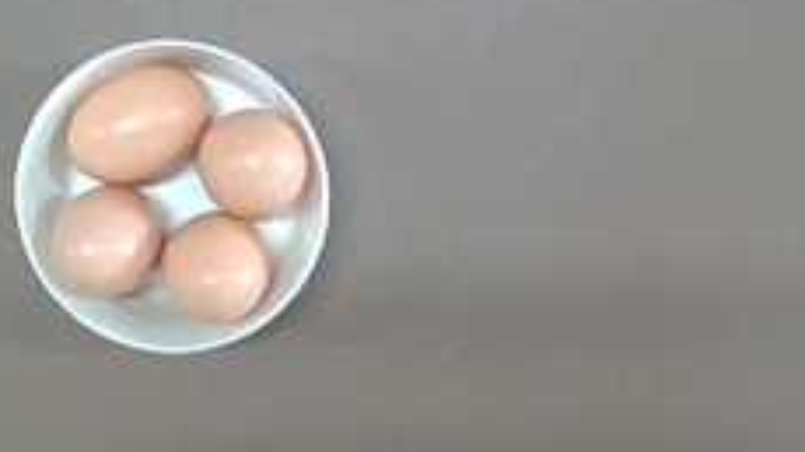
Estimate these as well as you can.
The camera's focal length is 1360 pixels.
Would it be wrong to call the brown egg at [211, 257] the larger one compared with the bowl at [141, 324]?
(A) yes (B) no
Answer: A
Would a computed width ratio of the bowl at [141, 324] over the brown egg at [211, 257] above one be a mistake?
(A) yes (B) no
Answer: B
